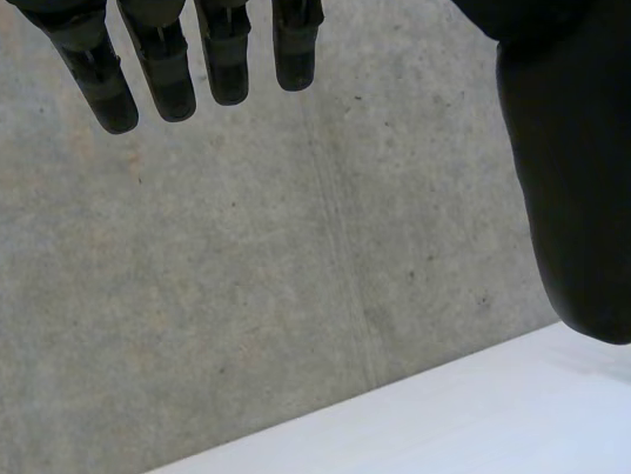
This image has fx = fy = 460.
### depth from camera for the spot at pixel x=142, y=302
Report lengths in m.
Its depth is about 0.603 m.

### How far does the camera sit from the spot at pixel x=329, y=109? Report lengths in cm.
Close to 66.6 cm.

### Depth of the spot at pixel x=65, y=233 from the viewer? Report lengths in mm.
Approximately 578 mm.

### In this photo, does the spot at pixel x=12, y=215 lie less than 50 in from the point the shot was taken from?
Yes.

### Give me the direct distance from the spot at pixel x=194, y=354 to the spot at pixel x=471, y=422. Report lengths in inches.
Somewhere around 14.4 in.

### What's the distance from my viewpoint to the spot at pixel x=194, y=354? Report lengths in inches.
Roughly 24.5 in from the viewpoint.

